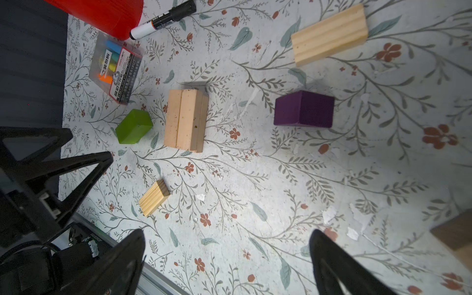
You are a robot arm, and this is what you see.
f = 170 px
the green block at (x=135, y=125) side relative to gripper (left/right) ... left
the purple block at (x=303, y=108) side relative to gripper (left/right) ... right
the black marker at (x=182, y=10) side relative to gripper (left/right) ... left
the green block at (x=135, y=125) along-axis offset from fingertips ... 7.6 inches
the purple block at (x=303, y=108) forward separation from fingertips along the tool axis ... 3.5 inches
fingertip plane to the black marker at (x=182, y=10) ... 9.5 inches
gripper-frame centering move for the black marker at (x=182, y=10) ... 2.5 inches to the left, 5.6 inches up
